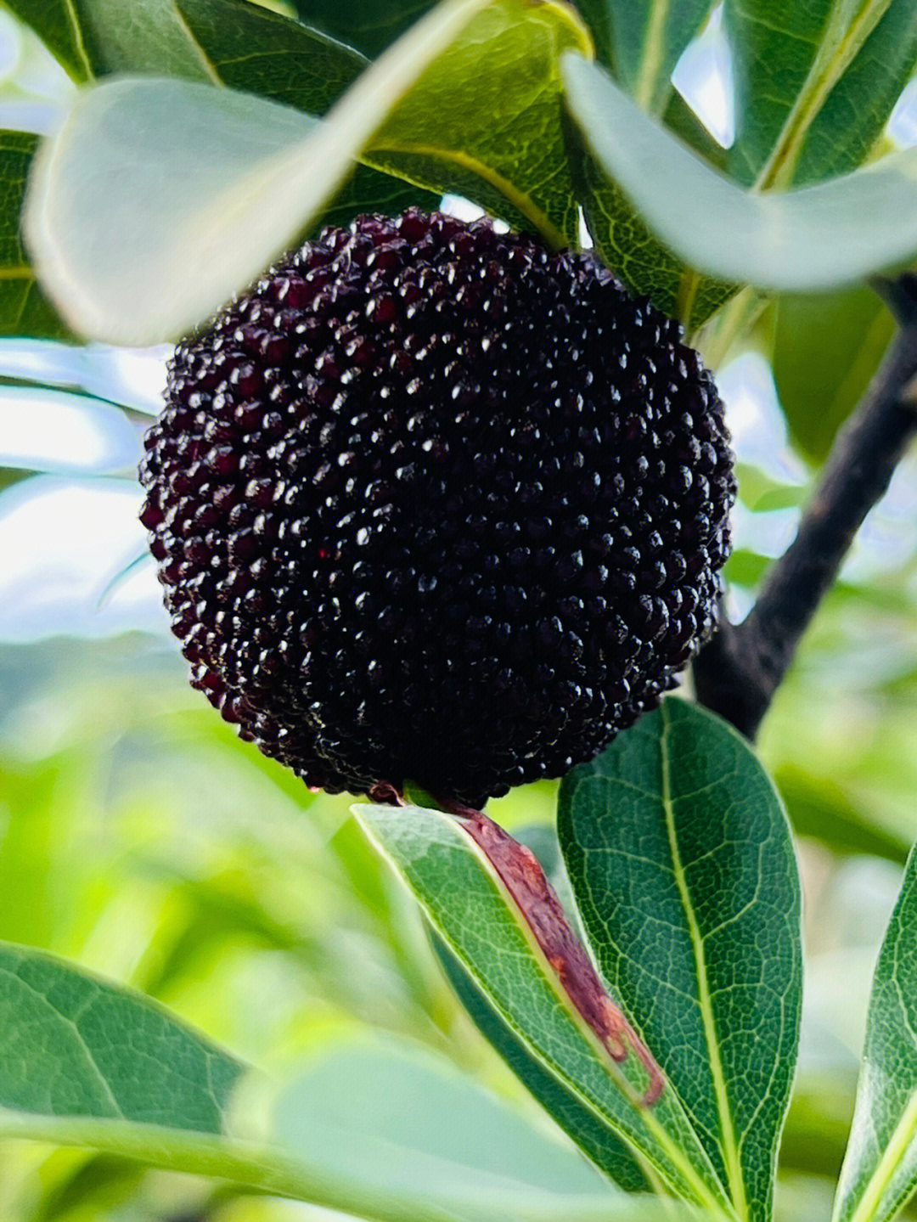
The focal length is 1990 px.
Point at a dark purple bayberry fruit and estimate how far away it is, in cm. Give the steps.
Location: (435, 509)
Opposite edges: (161, 572), (723, 440)
Apparent span = √((723 − 161)² + (572 − 440)²) = 577 px
Actual span ≈ 3.0 cm
Depth = focal length × actual span ÷ apparent span = 1990 × 3.0 ÷ 577 = 10.3 cm
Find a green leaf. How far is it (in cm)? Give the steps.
Location: (532, 988)
Opposite edges: (379, 806), (708, 1205)
Apparent span = √((708 − 379)² + (1205 − 806)²) = 517 px
Actual span ≈ 2.7 cm
Depth = focal length × actual span ÷ apparent span = 1990 × 2.7 ÷ 517 = 10.4 cm
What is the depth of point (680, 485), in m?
0.107
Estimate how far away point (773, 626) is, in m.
0.132
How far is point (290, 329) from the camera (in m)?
0.105
